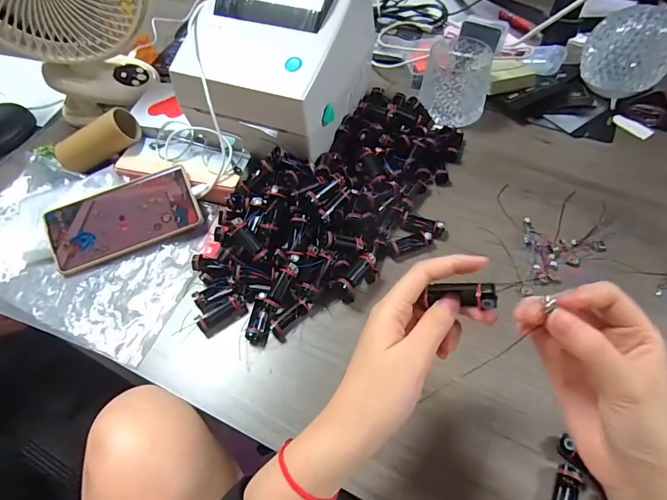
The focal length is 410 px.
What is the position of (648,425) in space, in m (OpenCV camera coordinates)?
(0.167, 0.093, 0.216)

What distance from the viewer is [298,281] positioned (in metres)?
0.408

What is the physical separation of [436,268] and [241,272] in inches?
8.51

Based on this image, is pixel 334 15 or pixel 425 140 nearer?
pixel 334 15

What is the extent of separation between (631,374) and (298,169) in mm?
324

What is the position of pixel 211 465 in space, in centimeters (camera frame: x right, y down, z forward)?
(-9.7, 17.1, 32.3)

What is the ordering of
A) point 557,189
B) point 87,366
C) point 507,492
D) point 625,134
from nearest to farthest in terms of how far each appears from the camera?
point 507,492 < point 557,189 < point 625,134 < point 87,366

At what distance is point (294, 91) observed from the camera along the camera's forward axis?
16.05 inches

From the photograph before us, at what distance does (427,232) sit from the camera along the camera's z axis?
440 millimetres

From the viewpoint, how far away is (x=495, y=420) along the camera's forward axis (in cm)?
34.6

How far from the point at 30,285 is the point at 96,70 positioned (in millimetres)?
319

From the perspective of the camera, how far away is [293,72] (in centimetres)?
41.8

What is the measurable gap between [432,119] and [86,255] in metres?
0.455

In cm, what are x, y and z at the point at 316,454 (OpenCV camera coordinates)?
(-1.0, 11.9, 23.8)

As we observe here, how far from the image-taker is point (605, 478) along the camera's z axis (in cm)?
24.6

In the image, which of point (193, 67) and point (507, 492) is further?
point (193, 67)

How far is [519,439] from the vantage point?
33.6cm

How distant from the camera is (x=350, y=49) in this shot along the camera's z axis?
18.54 inches

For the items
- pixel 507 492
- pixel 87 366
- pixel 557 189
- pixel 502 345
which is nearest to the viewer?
pixel 507 492

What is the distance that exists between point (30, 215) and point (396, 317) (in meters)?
0.451

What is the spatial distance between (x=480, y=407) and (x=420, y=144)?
0.986ft

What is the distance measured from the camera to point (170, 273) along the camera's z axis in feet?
1.455

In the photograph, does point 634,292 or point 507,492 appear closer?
point 507,492
